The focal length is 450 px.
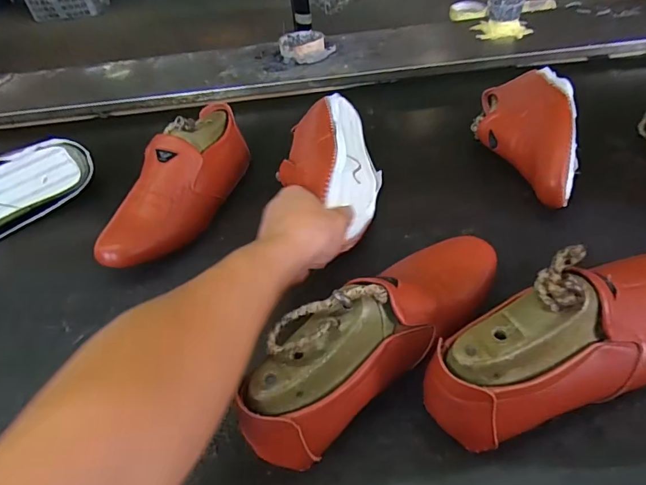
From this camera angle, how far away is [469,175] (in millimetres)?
566

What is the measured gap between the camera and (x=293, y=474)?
334 millimetres

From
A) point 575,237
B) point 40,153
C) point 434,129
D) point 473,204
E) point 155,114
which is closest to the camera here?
point 575,237

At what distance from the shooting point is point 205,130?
580 mm

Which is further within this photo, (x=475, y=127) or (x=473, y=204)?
(x=475, y=127)

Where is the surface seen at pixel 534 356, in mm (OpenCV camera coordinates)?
(141, 76, 298)

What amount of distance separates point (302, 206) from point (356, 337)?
0.442ft

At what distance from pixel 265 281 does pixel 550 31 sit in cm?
84.8

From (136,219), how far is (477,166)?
425 millimetres

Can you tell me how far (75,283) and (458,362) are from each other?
42.7cm

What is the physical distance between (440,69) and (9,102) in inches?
31.84

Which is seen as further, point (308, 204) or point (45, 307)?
point (45, 307)

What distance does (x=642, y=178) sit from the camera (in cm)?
53.1

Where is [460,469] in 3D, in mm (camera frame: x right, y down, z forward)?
(100, 164, 323)

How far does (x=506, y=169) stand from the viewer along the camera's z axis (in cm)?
56.6

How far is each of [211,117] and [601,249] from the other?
49.3cm

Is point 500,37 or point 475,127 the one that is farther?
point 500,37

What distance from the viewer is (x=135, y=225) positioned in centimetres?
50.4

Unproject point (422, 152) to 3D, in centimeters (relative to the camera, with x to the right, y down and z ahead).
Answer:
(13.8, -12.4, 61.7)

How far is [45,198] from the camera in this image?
0.61 meters

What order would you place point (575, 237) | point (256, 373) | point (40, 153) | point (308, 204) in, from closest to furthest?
1. point (256, 373)
2. point (308, 204)
3. point (575, 237)
4. point (40, 153)

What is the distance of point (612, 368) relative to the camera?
32.1 cm

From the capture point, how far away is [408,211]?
1.731 feet
